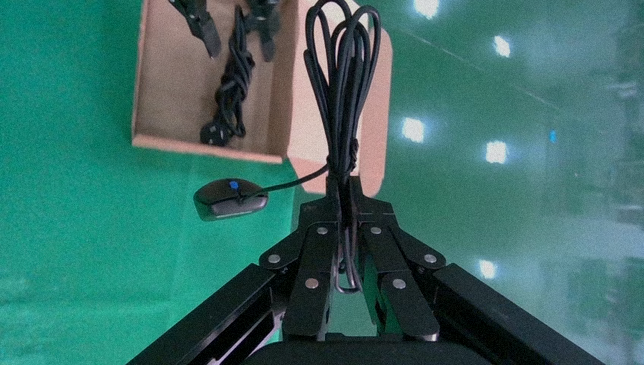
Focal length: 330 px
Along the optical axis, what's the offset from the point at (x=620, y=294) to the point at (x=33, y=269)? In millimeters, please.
-863
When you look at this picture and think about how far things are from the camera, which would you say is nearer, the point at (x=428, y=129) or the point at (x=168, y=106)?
point at (x=168, y=106)
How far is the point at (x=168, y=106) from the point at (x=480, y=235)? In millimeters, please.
679
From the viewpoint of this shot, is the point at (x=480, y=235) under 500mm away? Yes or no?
No
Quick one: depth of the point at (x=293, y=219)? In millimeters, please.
497
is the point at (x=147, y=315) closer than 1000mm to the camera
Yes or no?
Yes
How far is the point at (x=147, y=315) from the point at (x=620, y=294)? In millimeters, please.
1549
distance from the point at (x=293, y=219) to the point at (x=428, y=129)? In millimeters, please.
342
